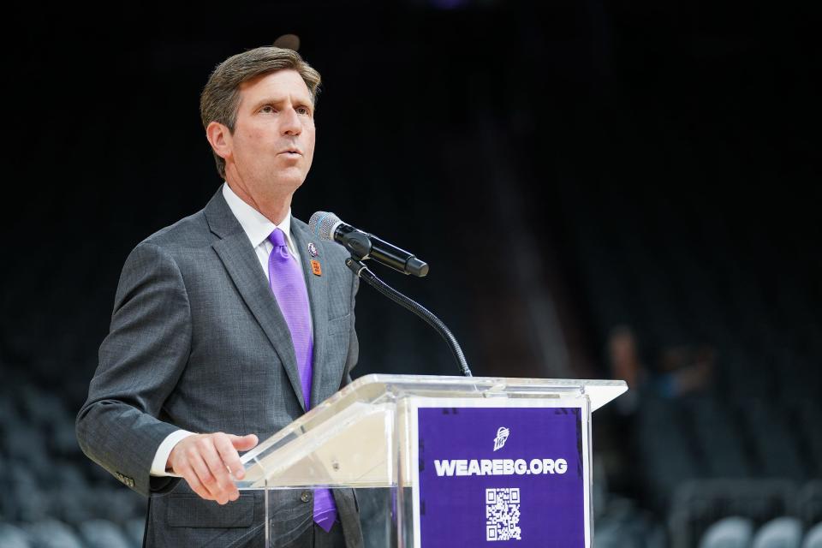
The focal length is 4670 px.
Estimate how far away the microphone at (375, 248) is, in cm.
780.1
